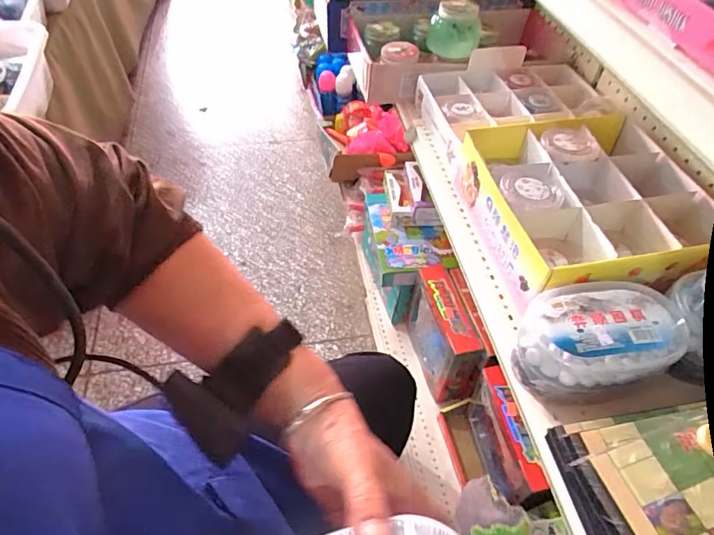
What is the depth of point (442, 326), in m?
0.878
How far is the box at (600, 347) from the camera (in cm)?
47.8
